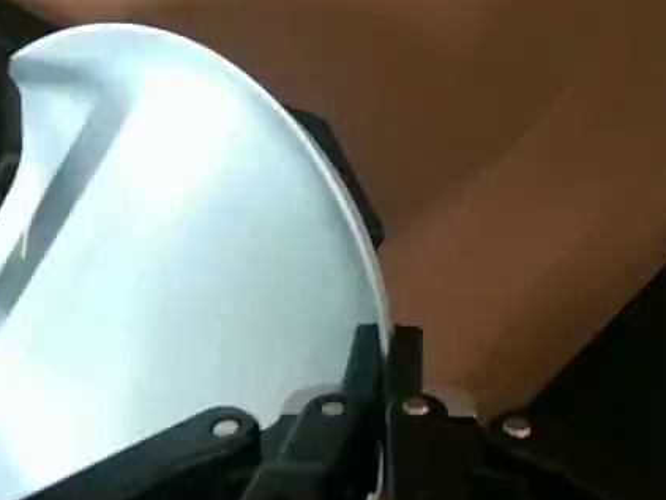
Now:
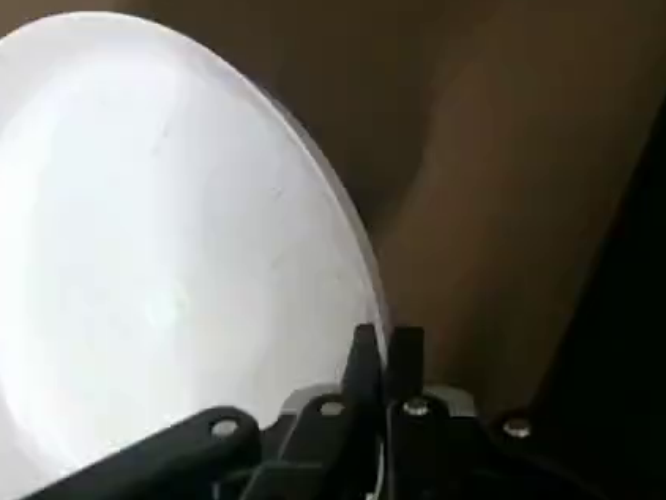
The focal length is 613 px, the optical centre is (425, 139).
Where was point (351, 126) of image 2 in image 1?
[428, 135]
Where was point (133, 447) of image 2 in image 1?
on the gripper
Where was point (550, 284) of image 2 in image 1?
[512, 380]
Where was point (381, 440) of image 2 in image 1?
on the gripper
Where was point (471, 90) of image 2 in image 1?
[557, 145]
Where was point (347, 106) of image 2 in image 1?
[438, 110]
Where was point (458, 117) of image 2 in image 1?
[530, 170]
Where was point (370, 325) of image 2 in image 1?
on the gripper
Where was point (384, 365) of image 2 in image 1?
on the gripper
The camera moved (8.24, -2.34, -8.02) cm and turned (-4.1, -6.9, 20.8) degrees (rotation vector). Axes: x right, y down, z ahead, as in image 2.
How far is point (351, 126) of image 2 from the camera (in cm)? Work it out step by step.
Same point in image 1: (428, 135)
Lens distortion: small
Without the rotation = (428, 135) rotated by (4.1, 6.9, -20.8) degrees = (491, 78)
Shift in x = 491 − 351 = 140 px
Pixels from centre = 491 − 425 = 66 px
Depth = (focal length × move right − pixels from centre × move ahead) ÷ shift = (613 × 8.24 − 66 × (-8.02)) ÷ 140 = (5051.12 − (-529.32)) ÷ 140 = 5580.44 ÷ 140 = 39.9 cm
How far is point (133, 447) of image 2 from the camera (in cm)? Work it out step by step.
Same point in image 1: it moves with the camera, so can't triangulate
Estimated depth ≈ 9.8 cm
